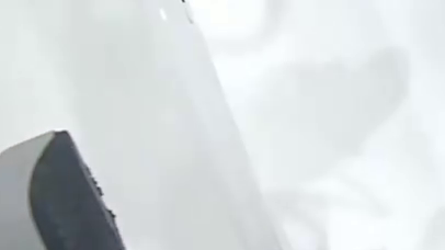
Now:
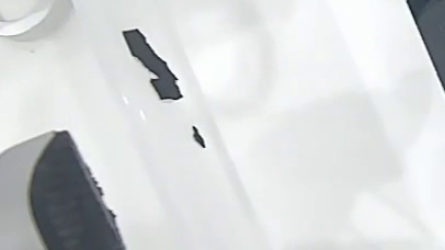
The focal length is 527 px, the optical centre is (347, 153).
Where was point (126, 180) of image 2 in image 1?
[95, 119]
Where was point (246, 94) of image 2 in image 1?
[248, 28]
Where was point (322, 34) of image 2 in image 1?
out of view
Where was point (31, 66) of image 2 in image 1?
out of view
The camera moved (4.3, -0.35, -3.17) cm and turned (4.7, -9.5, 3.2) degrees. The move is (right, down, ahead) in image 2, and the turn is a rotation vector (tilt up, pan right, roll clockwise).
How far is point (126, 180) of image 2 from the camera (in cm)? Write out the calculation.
In image 1: (95, 119)
Lens distortion: small
Without the rotation = (95, 119) rotated by (-4.7, 9.5, -3.2) degrees = (195, 174)
Parallax in x = 195 − 126 = 69 px
Pixels from centre = 195 − 347 = -152 px
Depth = (focal length × move right − pixels from centre × move ahead) / parallax = (527 × 4.3 − (-152) × (-3.17)) / 69 = (2266.1 − 481.84) / 69 = 1784.26 / 69 = 25.9 cm
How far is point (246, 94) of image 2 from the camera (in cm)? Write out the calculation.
In image 1: (248, 28)
Lens distortion: small
Without the rotation = (248, 28) rotated by (-4.7, 9.5, -3.2) degrees = (332, 78)
Parallax in x = 332 − 246 = 86 px
Pixels from centre = 332 − 347 = -15 px
Depth = (focal length × move right − pixels from centre × move ahead) / parallax = (527 × 4.3 − (-15) × (-3.17)) / 86 = (2266.1 − 47.55) / 86 = 2218.55 / 86 = 25.8 cm
